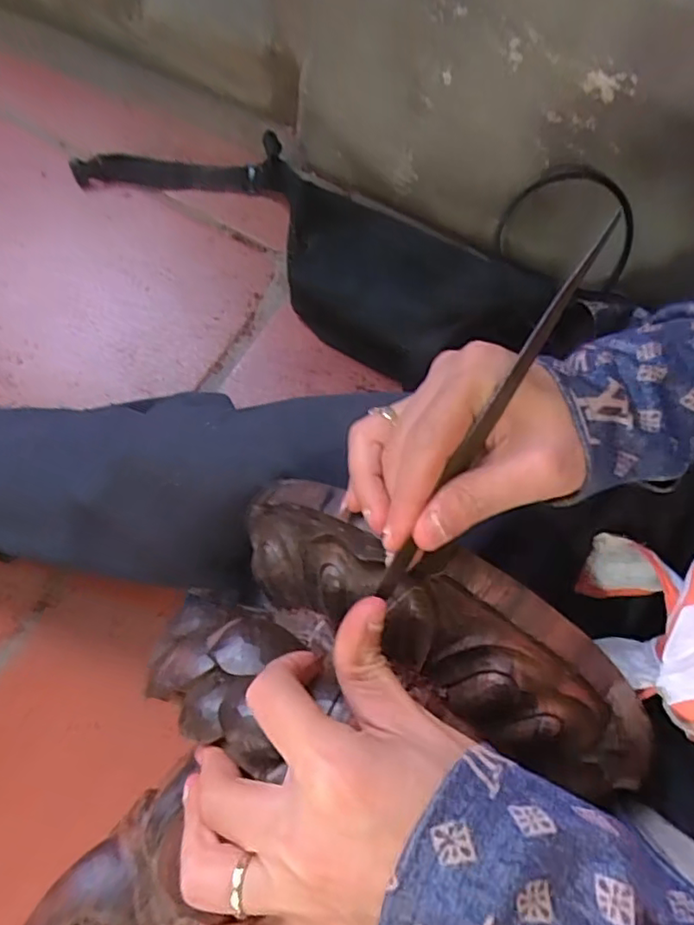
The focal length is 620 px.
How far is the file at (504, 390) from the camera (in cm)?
24.1
